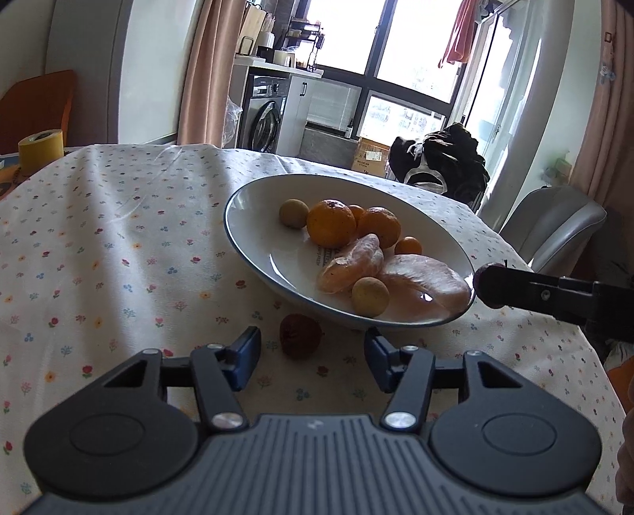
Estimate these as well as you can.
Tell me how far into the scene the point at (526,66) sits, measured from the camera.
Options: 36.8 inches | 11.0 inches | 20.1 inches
36.8 inches
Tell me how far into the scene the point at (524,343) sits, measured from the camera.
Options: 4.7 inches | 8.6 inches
8.6 inches
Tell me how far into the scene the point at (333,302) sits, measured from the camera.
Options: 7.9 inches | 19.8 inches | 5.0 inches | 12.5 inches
7.9 inches
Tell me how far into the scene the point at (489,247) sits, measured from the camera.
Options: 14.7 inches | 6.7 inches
14.7 inches
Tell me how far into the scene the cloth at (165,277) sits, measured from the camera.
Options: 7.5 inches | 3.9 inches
7.5 inches
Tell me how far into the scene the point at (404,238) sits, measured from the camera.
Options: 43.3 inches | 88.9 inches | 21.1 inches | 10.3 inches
10.3 inches
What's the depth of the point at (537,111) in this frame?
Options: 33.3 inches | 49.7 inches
33.3 inches
